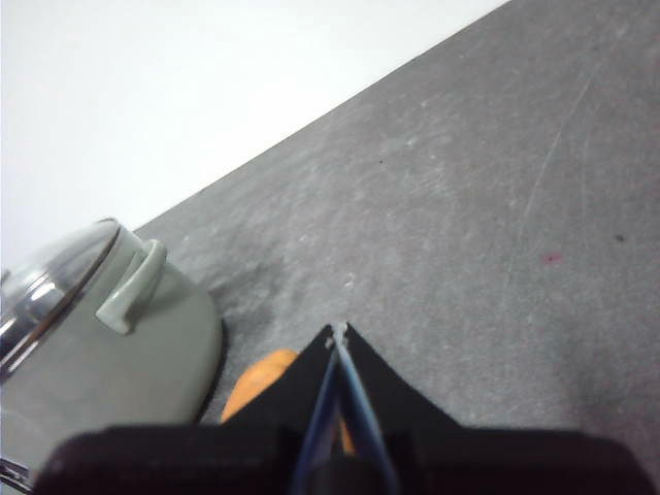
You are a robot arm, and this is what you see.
In a straight line, how far is the lid seen at (39, 288) from the fingertips? Don't use digits. Answer: forty-two centimetres
